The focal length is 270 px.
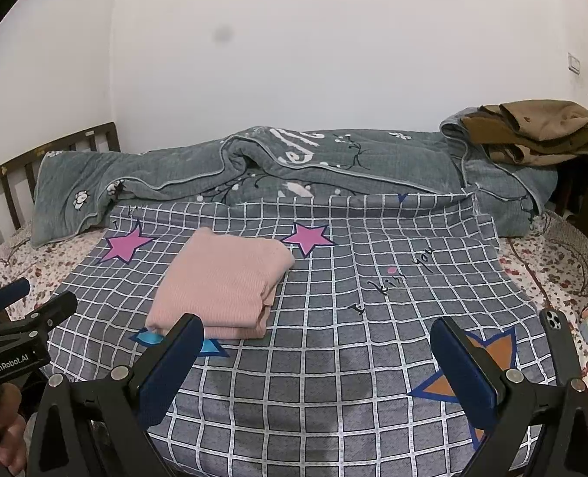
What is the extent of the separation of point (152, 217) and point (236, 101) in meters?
0.60

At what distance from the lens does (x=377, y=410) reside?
0.25m

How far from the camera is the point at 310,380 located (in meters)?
0.29

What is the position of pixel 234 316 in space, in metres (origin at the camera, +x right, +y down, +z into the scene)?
(-0.077, 0.100, 0.329)

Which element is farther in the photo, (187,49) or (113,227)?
(187,49)

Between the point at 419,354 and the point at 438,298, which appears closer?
the point at 419,354

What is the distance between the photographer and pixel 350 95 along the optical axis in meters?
0.89

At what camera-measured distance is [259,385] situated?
288 millimetres

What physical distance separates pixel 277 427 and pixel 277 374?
0.07 meters

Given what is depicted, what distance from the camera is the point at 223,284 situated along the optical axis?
38.0 cm

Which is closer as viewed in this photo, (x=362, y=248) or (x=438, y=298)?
(x=438, y=298)

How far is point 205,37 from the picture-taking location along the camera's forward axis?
2.776ft

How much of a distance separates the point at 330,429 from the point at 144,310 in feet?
1.15

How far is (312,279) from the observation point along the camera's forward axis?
0.47m

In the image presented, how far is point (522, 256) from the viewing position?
469 millimetres

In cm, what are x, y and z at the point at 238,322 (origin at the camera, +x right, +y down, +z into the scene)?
(-7.2, 10.7, 32.7)

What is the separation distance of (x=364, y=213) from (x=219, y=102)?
2.591 ft

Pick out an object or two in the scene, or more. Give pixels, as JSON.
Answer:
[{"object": "phone", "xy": [556, 318]}]
